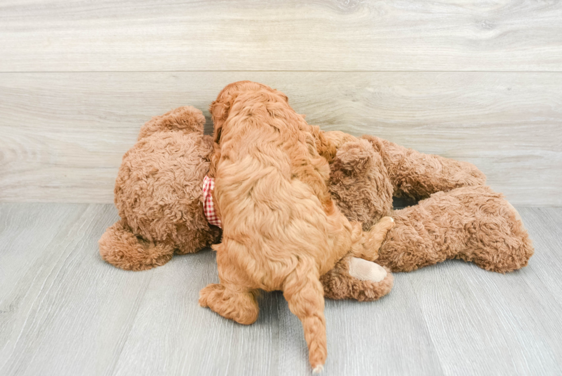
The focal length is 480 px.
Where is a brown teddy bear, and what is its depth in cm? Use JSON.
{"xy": [354, 189], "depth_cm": 54.5}
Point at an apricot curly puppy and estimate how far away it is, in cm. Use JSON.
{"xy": [274, 212], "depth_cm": 44.5}
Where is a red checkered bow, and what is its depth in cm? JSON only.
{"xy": [210, 201], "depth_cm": 53.5}
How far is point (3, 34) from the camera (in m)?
0.59
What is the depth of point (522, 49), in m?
0.58
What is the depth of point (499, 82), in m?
0.60
